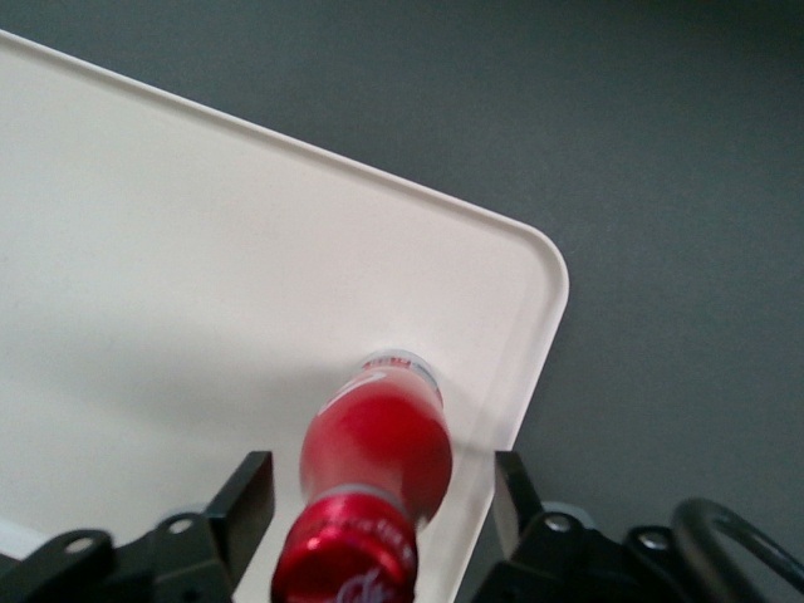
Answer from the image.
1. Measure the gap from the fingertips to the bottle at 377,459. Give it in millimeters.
16mm
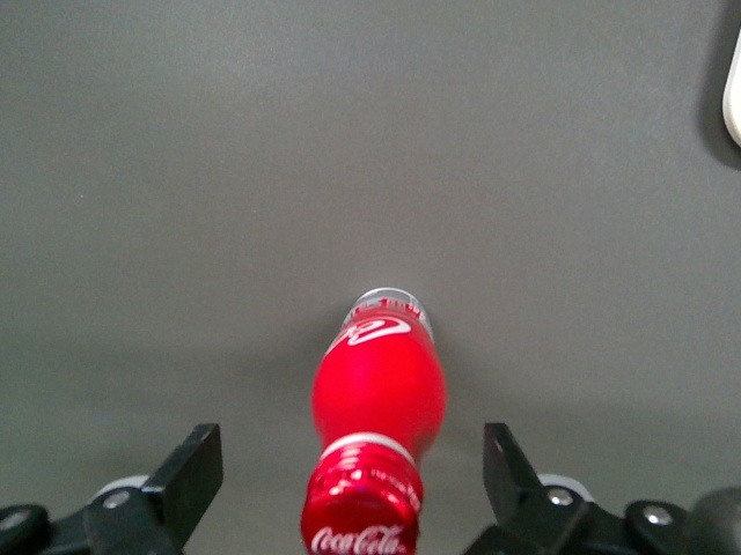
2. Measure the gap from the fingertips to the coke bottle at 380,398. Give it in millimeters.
26mm
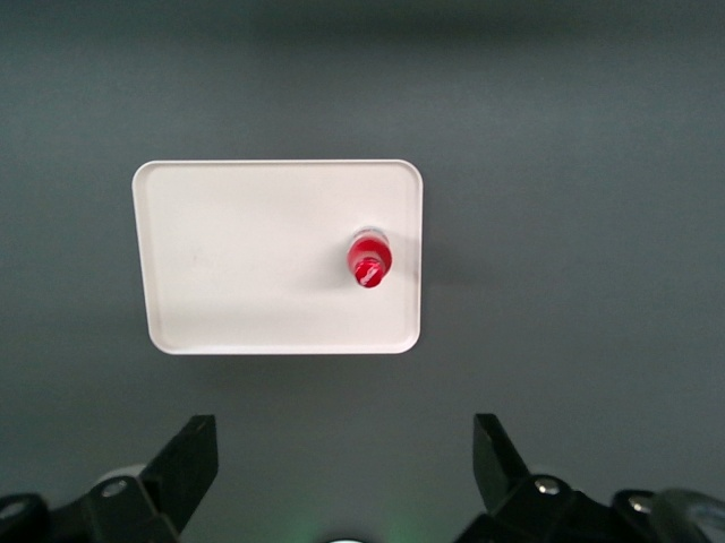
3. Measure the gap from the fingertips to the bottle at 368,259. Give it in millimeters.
292mm
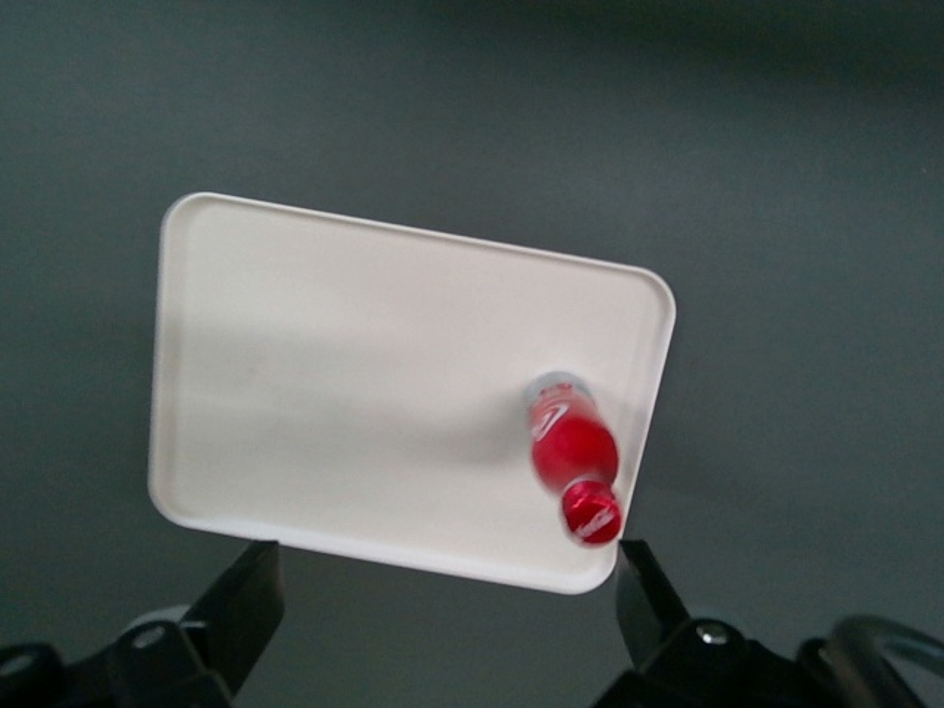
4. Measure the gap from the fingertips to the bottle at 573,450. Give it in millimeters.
172mm
